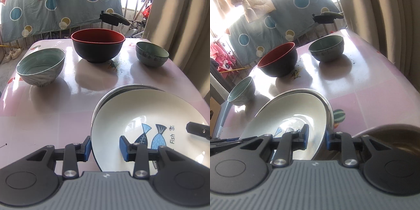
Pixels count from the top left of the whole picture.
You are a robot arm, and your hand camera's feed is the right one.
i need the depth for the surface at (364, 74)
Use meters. 0.275 m.
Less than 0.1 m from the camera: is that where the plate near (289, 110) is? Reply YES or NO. NO.
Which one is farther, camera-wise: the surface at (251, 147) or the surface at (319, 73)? The surface at (319, 73).
